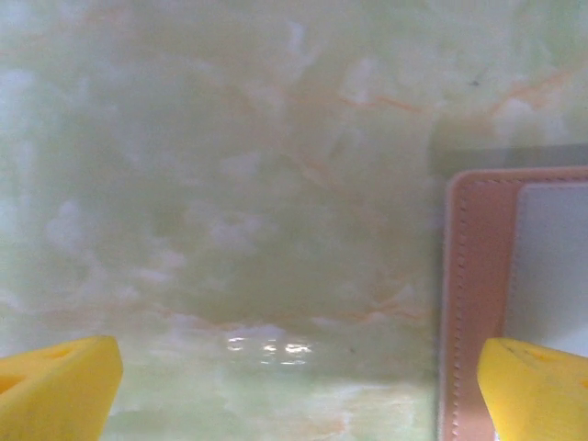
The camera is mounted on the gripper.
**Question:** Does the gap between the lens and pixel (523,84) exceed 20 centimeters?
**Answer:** no

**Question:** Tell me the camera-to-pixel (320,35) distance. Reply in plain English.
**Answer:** Looks like 9.3 centimeters.

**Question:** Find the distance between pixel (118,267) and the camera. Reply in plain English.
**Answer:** Looks like 10.6 centimeters.

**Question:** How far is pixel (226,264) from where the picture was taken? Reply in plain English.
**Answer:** Roughly 10.4 centimeters from the viewpoint.

